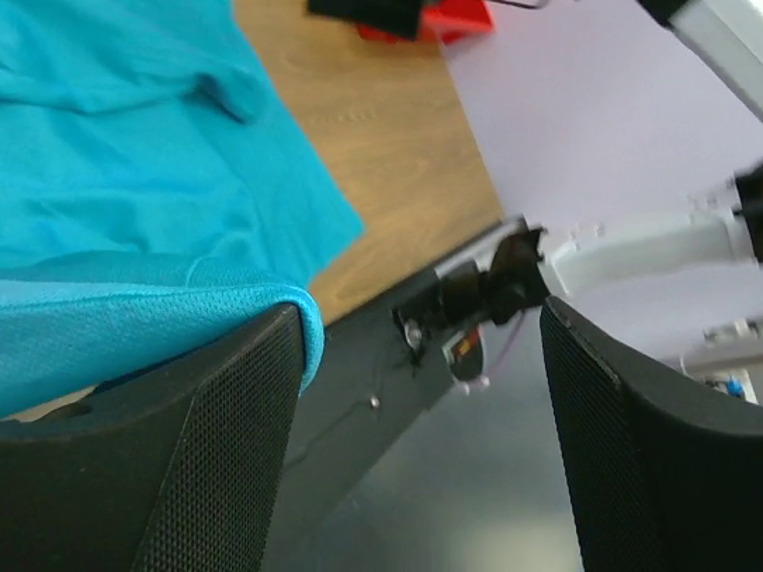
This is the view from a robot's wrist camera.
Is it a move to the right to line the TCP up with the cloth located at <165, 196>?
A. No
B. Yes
A. No
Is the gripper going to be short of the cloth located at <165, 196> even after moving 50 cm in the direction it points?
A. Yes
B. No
B. No
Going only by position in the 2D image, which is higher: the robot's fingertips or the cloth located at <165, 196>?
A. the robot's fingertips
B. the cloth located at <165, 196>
B. the cloth located at <165, 196>
